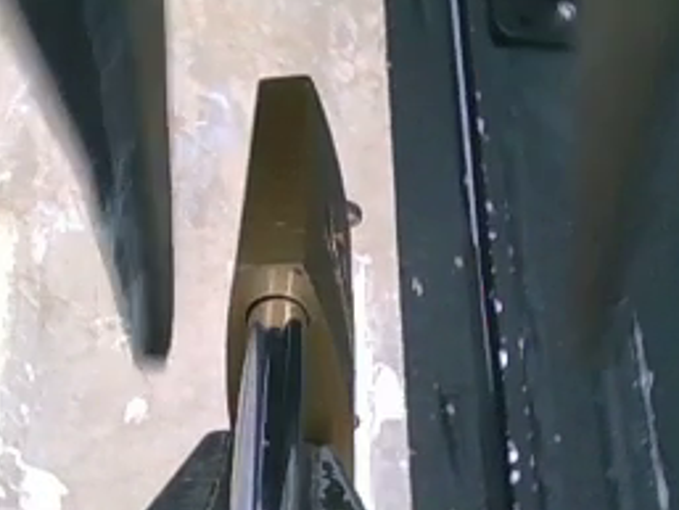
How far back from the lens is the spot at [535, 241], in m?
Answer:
About 0.46 m.
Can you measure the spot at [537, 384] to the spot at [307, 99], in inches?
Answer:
About 11 in.
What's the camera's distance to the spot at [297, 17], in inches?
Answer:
About 19 in.
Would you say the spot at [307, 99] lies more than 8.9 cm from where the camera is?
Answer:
Yes.
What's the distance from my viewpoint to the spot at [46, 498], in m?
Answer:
About 0.37 m.
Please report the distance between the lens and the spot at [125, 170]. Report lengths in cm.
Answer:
About 15 cm.
